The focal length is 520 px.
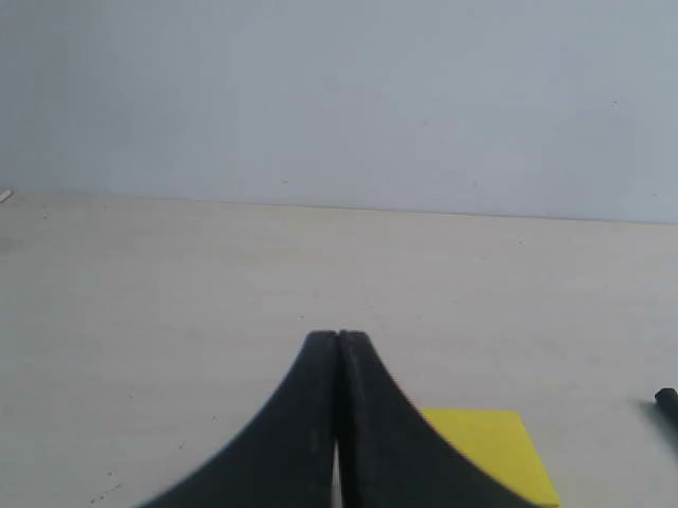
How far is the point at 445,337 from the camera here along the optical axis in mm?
461

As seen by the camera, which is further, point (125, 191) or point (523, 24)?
point (125, 191)

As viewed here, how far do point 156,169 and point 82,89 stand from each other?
0.395 ft

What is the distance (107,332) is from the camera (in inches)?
17.23

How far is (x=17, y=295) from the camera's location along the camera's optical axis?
0.477 meters

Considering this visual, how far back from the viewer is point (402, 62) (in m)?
0.605

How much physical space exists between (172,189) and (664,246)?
0.629 meters

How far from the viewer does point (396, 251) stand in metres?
0.596

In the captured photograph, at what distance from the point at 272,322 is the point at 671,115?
1.823ft

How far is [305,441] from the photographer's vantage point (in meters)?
0.074

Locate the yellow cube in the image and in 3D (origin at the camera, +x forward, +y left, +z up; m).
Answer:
(497,454), at (0.279, -0.085, -0.119)

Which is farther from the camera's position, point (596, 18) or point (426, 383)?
point (596, 18)

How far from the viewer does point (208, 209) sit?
2.172 ft

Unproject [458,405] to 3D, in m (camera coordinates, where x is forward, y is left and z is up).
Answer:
(0.388, -0.090, -0.130)

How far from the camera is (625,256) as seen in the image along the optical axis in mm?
627

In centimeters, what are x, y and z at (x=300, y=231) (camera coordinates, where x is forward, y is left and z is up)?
(62.6, 4.4, -0.1)

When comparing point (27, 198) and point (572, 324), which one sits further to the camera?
point (27, 198)

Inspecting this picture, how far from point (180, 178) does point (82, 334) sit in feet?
0.911
